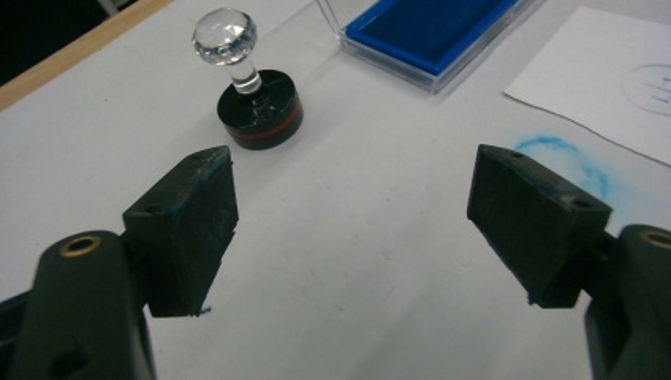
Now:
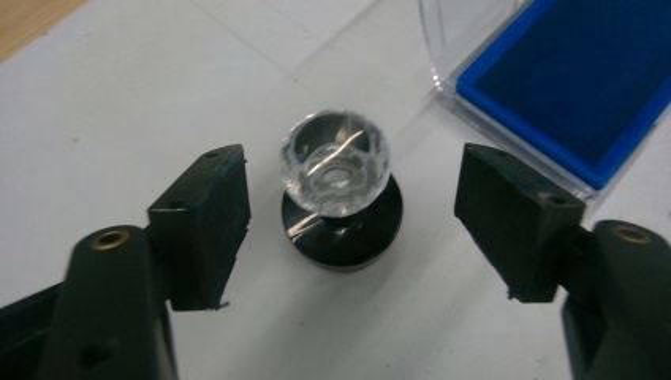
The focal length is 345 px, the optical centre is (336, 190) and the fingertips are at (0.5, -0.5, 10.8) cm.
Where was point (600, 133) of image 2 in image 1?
[443, 44]
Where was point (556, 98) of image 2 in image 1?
[416, 30]
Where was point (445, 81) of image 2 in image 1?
[340, 31]
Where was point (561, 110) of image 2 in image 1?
[418, 35]
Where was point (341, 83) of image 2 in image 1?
[279, 50]
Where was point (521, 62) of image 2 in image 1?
[395, 14]
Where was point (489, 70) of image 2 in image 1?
[372, 21]
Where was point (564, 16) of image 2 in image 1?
out of view
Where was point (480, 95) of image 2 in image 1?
[364, 36]
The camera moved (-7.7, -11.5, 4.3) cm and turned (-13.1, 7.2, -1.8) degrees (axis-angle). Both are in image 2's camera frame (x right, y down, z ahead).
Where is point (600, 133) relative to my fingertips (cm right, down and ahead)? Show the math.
Match in image 1: (443, 44)
Lens distortion: small
Without the rotation = (443, 44) rotated by (13.1, -7.2, 1.8) degrees = (414, -50)
Disparity in x = 414 - 600 = -186 px
Pixels from centre = 414 - 336 = 78 px
Depth = (focal length × move right - pixels from centre × move ahead) / disparity = (345 × (-7.7) - 78 × 4.3) / (-186) = (-2656.5 - 335.4) / (-186) = -2991.9 / (-186) = 16.1 cm
Right of the camera ≈ 12.5 cm
Down from the camera ≈ -2.7 cm
From the fingertips = (right, down, depth) - fingertips = (12.5, -2.7, 16.1) - (0.5, -0.5, 10.8) = (12.0, -2.2, 5.3) cm
Between the fingers? no
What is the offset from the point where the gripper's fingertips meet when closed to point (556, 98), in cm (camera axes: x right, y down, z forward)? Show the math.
Match in image 1: (416, 30)
Lens distortion: small
Without the rotation = (416, 30) rotated by (13.1, -7.2, 1.8) degrees = (386, -71)
Disparity in x = 386 - 556 = -170 px
Pixels from centre = 386 - 336 = 50 px
Depth = (focal length × move right - pixels from centre × move ahead) / disparity = (345 × (-7.7) - 50 × 4.3) / (-170) = (-2656.5 - 215) / (-170) = -2871.5 / (-170) = 16.9 cm
Right of the camera = (x - centre x) × depth / focal length = (556 - 336) × 16.9 / 345 = 10.8 cm
Down from the camera = (y - centre y) × depth / focal length = (98 - 190) × 16.9 / 345 = -4.5 cm
From the fingertips = (right, down, depth) - fingertips = (10.8, -4.5, 16.9) - (0.5, -0.5, 10.8) = (10.3, -4.0, 6.1) cm
Between the fingers? no
